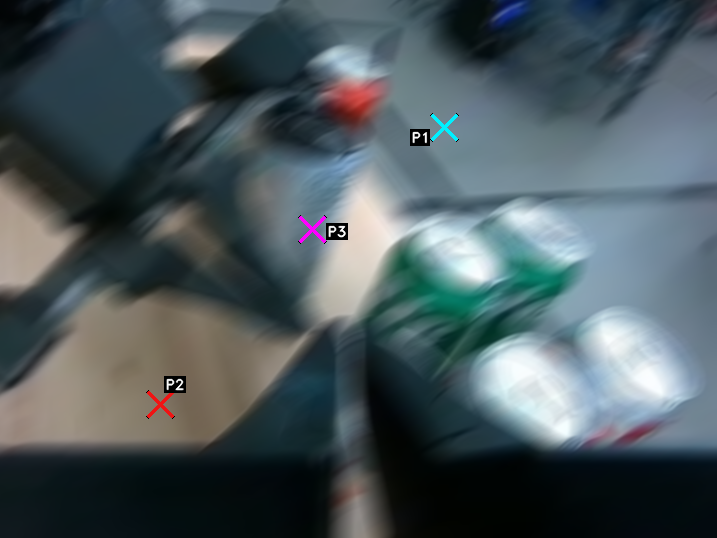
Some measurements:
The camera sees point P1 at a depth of 265 cm.
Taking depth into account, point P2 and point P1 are 254 cm apart.
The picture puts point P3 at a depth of 26 cm.
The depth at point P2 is 33 cm.
